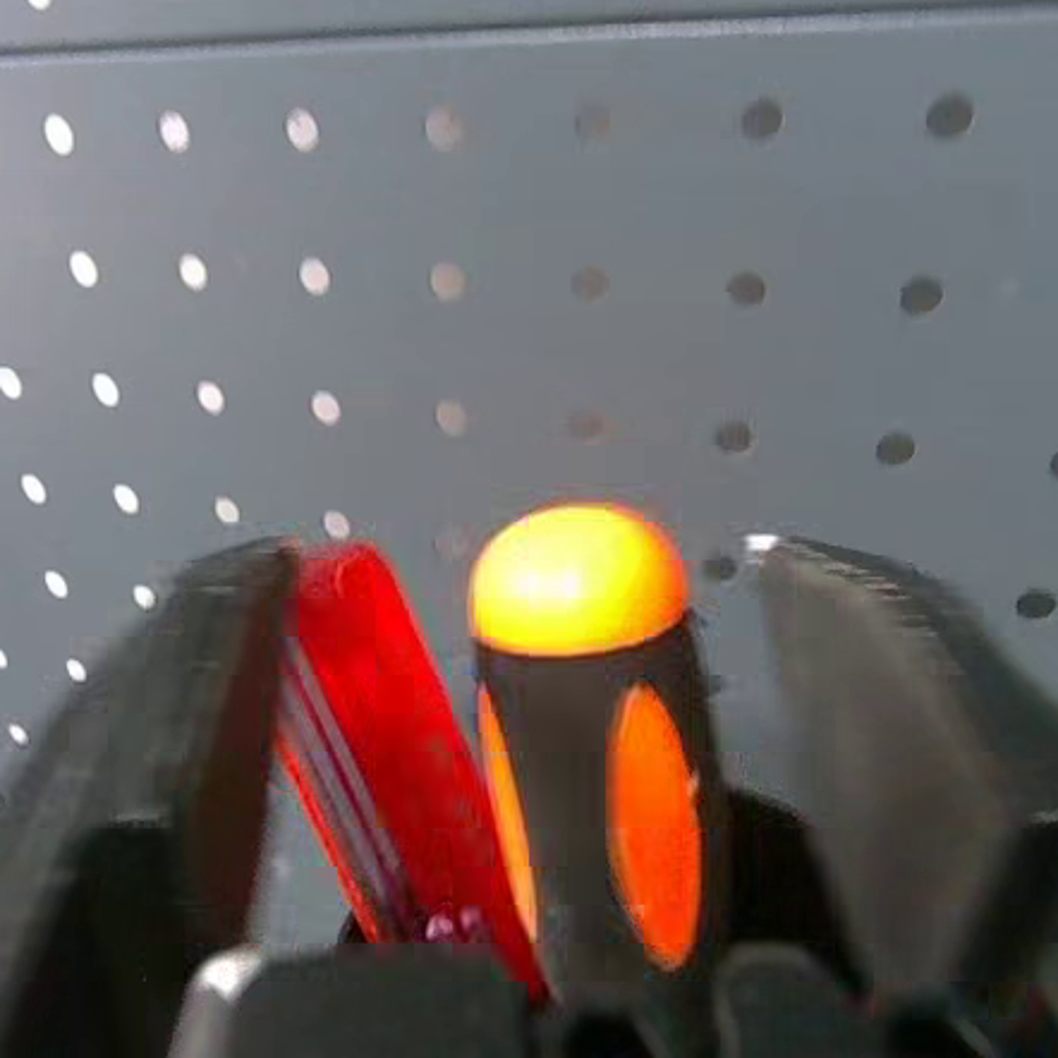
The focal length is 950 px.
**Question:** how wide would u say the screwdriver at <585, 724> is
**Answer:** 2.6 centimeters

**Question:** Need depth of the screwdriver at <585, 724> from the camera.
**Answer:** 9.9 centimeters

**Question:** What length does the screwdriver at <585, 724> have?
**Answer:** 5.2 centimeters

